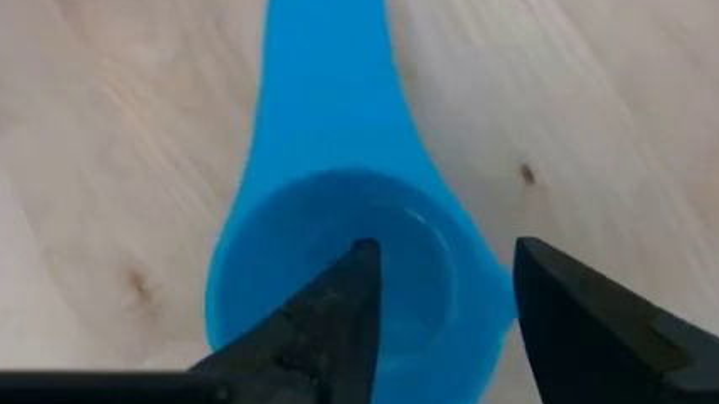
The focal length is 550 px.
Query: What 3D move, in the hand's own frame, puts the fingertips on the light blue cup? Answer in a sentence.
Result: Measured from the fingertips in the gripper frame, the light blue cup lies 1.1 inches to the left, 0.9 inches up and 2.3 inches forward.
